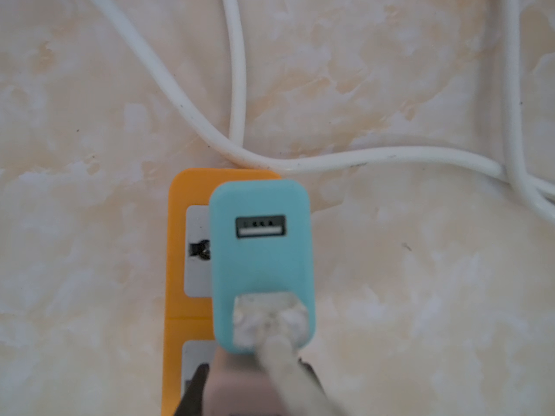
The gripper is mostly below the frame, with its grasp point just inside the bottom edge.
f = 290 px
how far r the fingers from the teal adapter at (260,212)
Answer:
5.5 cm from the fingertips.
